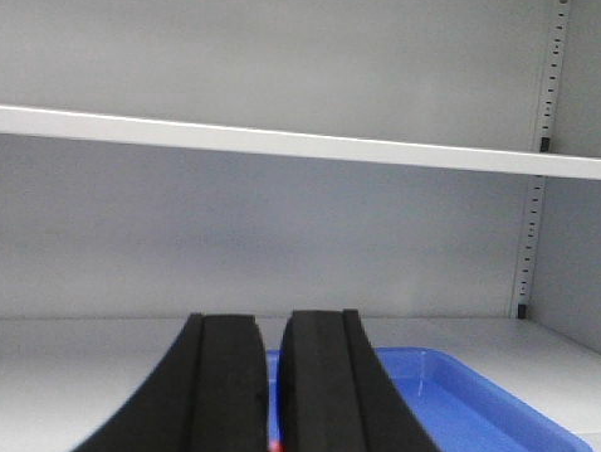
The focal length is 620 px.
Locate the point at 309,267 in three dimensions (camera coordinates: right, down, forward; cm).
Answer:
(1.4, 6.2, 92.8)

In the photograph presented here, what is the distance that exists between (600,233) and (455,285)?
0.22 meters

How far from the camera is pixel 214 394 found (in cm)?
9.2

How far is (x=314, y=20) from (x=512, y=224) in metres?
0.47

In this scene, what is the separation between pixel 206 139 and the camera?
0.51m

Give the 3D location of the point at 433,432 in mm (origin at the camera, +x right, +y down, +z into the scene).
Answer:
(130, 204, 636)

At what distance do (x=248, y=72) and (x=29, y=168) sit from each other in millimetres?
314

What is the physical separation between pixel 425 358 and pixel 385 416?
2.306 feet

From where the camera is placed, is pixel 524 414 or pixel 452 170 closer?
pixel 524 414

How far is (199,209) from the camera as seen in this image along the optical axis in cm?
85.4

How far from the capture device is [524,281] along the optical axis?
3.479ft

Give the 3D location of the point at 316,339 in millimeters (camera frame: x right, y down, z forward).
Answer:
(3, 19, 105)

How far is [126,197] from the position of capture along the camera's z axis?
2.684 feet

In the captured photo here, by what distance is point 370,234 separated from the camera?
3.125 ft

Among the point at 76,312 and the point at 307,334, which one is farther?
the point at 76,312

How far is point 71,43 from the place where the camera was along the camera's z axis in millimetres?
767

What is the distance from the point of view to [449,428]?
650 millimetres

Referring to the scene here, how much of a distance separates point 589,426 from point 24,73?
772 mm

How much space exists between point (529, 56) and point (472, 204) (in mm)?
253

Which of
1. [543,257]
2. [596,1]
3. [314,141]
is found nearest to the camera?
[314,141]

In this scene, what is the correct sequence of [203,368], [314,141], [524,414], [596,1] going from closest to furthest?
[203,368] → [314,141] → [524,414] → [596,1]

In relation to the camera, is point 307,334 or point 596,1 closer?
point 307,334

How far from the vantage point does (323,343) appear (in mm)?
104
